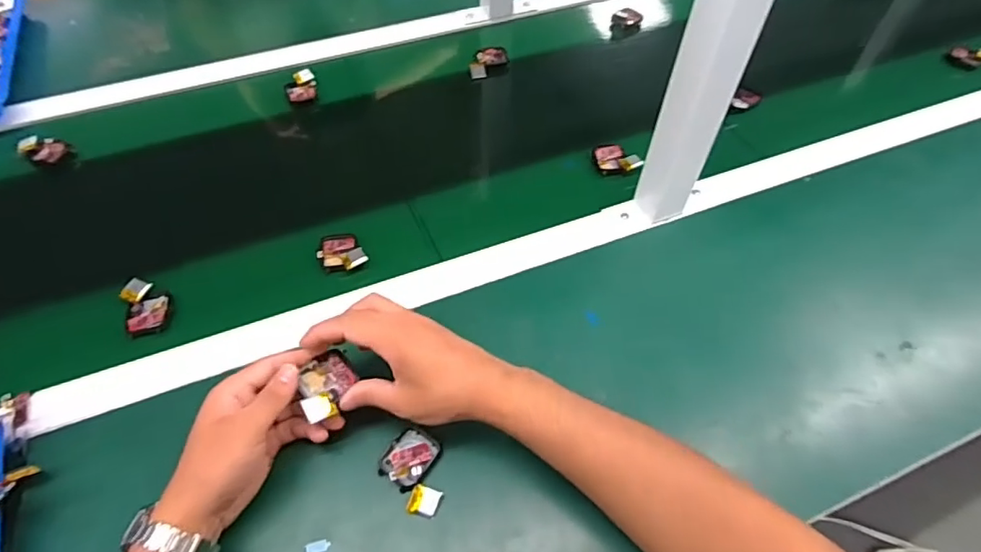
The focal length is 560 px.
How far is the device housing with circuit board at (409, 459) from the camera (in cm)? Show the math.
Endpoints: (428, 433), (391, 482)
True span ≈ 4.8 cm
Apparent span = √((428 − 391)² + (482 − 433)²) = 61 px
Distance = focal length × true span / apparent span = 560 × 4.8 / 61 = 44.1 cm
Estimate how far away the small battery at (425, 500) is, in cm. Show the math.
Endpoints: (409, 496), (439, 506)
True span ≈ 2.4 cm
Apparent span = √((439 − 409)² + (506 − 496)²) = 32 px
Distance = focal length × true span / apparent span = 560 × 2.4 / 32 = 42.0 cm
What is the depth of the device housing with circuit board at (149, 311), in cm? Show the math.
Endpoints: (136, 277), (136, 337)
True span ≈ 5.7 cm
Apparent span = 337 − 277 = 60 px
Distance = focal length × true span / apparent span = 560 × 5.7 / 60 = 53.2 cm
